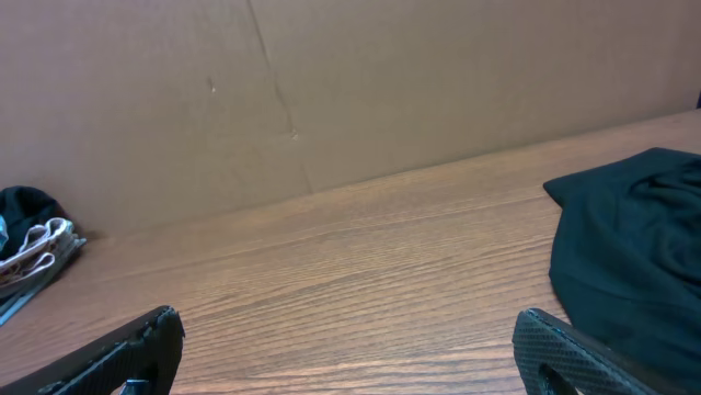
- How far off is the garment at (627,247) from whoever took this picture? Roughly is fine.
- 0.32 m.
- Please say if the garment at (627,247) is on the left or right of the tool.
- Right.
